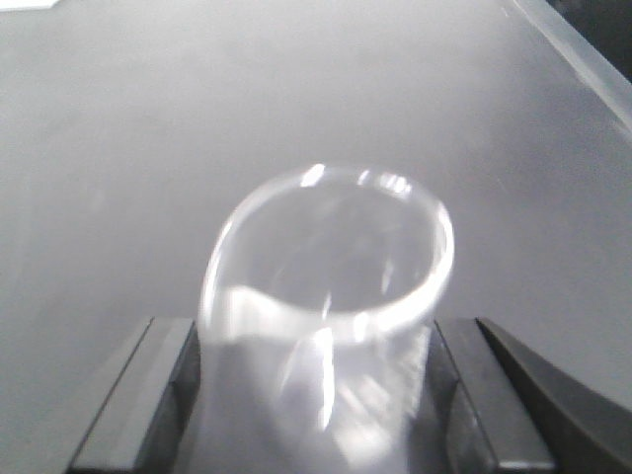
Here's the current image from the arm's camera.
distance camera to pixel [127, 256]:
19.0 cm
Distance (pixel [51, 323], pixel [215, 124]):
13.9 cm
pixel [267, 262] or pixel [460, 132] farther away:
pixel [460, 132]
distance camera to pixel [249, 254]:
18.5 cm
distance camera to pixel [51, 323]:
16.8 cm
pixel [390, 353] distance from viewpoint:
13.9 cm
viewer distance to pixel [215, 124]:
27.0 cm
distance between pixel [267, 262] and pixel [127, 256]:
5.7 cm
